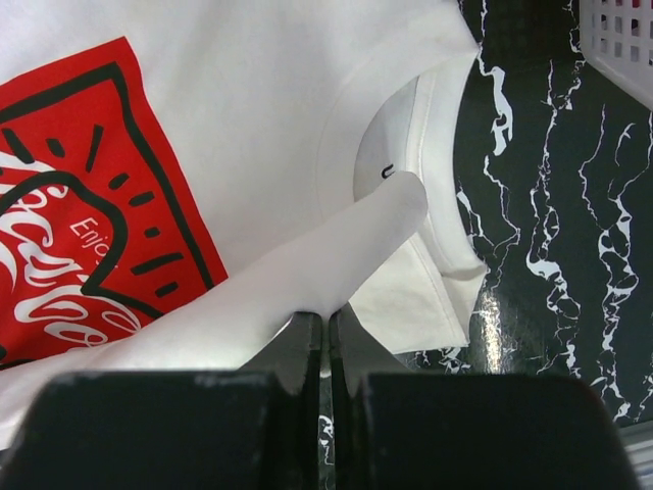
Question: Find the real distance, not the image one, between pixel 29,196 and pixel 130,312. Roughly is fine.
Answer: I get 9 cm.

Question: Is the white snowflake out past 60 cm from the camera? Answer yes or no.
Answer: I'd need a view that shows the white snowflake, and this one doesn't.

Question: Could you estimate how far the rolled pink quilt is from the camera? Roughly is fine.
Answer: I don't see a rolled pink quilt.

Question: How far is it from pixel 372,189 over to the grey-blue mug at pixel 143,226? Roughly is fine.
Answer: This image doesn't seem to have a grey-blue mug in it.

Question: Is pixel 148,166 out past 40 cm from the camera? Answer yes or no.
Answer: no

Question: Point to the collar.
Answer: 437,174

